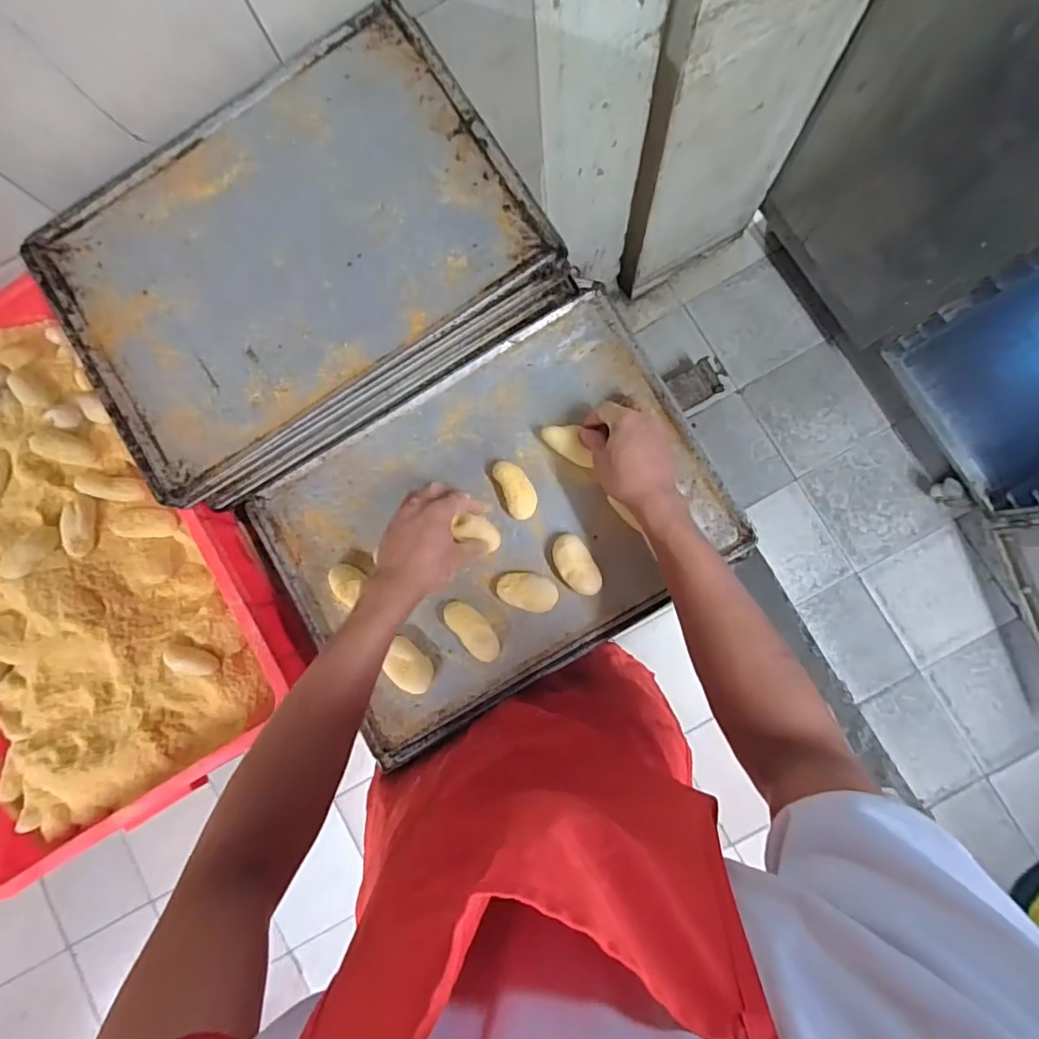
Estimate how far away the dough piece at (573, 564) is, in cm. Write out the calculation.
Endpoints: (560, 534), (593, 595)
True size ≈ 7.4 cm
Size in the image = √((593 − 560)² + (595 − 534)²) = 69 px
Focal length ≈ 530 px
Distance = focal length × true size / size in the image = 530 × 7.4 / 69 = 56.8 cm
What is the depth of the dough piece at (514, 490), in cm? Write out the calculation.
Endpoints: (500, 460), (528, 519)
True size ≈ 7.1 cm
Size in the image = √((528 − 500)² + (519 − 460)²) = 65 px
Distance = focal length × true size / size in the image = 530 × 7.1 / 65 = 57.9 cm
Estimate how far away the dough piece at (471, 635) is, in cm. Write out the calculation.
Endpoints: (450, 601), (496, 658)
True size ≈ 7.9 cm
Size in the image = √((496 − 450)² + (658 − 601)²) = 73 px
Distance = focal length × true size / size in the image = 530 × 7.9 / 73 = 57.4 cm
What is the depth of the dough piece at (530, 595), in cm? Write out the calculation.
Endpoints: (495, 581), (558, 601)
True size ≈ 7.1 cm
Size in the image = √((558 − 495)² + (601 − 581)²) = 66 px
Distance = focal length × true size / size in the image = 530 × 7.1 / 66 = 57.0 cm
